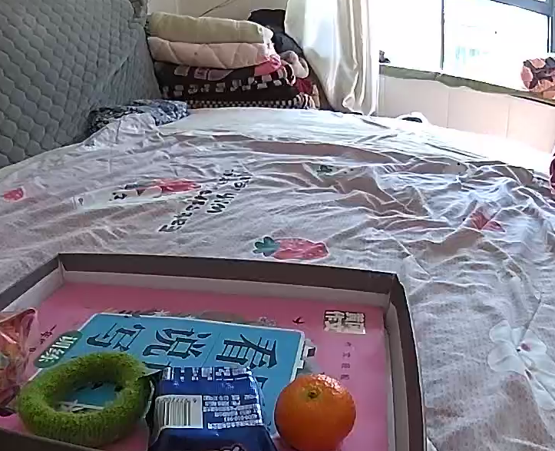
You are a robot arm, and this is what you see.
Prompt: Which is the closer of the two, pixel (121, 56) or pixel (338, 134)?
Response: Pixel (338, 134) is closest.

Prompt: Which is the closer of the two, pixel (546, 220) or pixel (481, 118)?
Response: Pixel (546, 220) is closest.

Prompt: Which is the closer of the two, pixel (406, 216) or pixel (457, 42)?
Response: Pixel (406, 216) is closest.

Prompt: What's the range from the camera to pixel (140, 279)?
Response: 1.3 feet, roughly.

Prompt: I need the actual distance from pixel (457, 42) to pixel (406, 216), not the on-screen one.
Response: It comes to 10.3 feet.

